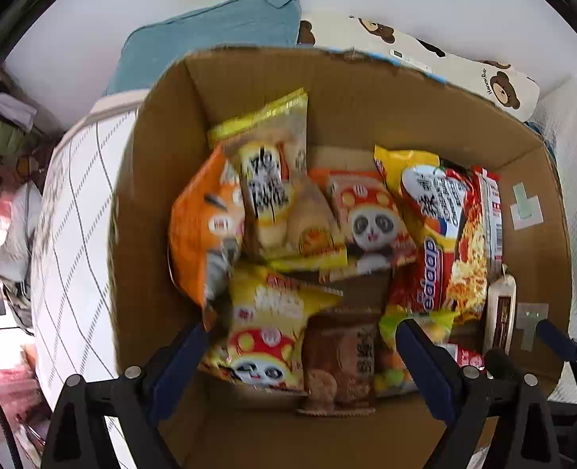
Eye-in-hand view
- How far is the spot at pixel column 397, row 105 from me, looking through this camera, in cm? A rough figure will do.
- 14 centimeters.
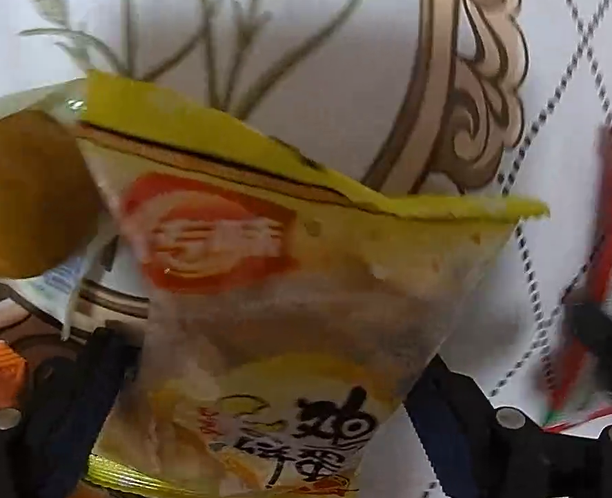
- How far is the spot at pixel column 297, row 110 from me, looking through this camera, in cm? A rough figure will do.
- 9 centimeters.
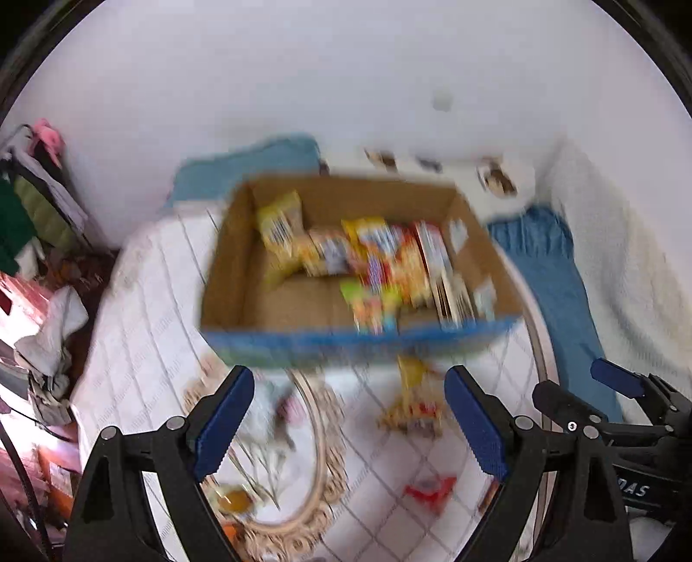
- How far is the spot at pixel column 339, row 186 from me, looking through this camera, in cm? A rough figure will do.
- 35 centimeters.
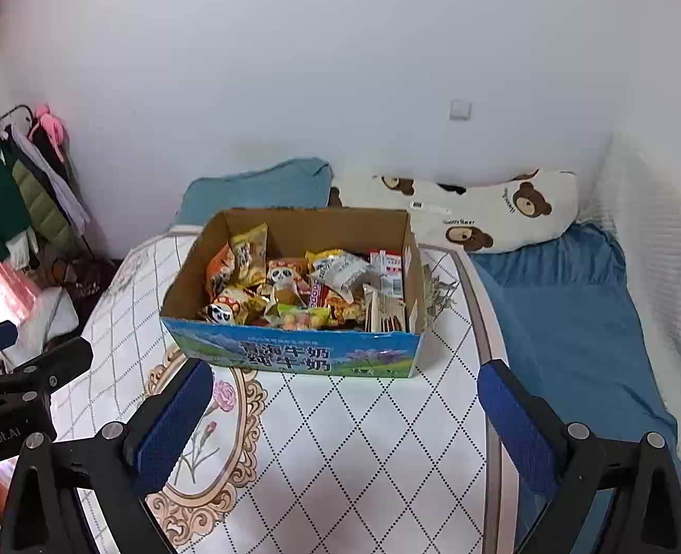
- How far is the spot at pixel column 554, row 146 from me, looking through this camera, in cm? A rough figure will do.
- 99 centimeters.
